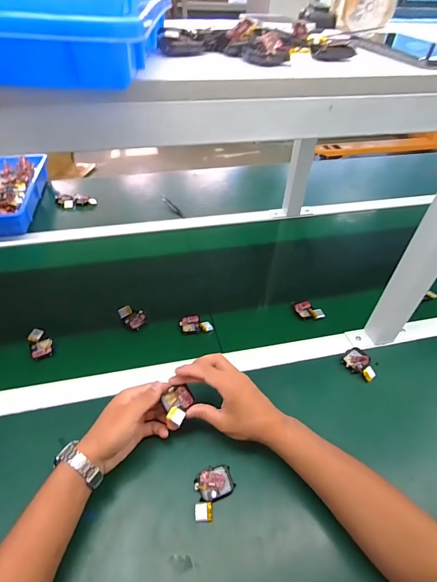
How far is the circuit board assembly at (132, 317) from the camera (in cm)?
62.9
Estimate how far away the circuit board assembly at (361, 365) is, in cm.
56.7
